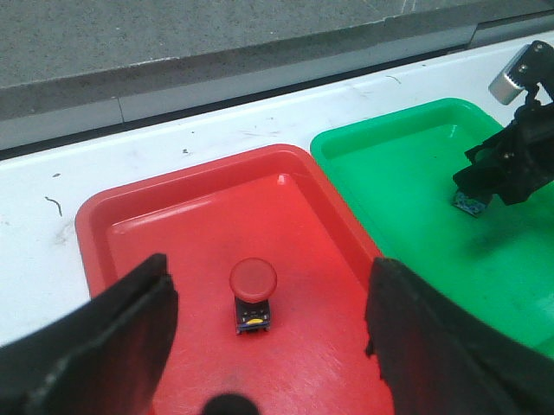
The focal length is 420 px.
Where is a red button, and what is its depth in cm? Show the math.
Position in the image: (253, 280)
Edge pixels: (231, 287), (275, 272)
Apparent span = sqrt((275 - 231)^2 + (287 - 272)^2) = 46 px
Real span: about 3.7 cm
Depth = focal length * real span / apparent span = 420 * 3.7 / 46 = 33.8 cm
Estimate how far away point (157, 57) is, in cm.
49.5
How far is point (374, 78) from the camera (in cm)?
66.9
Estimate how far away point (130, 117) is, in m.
0.548
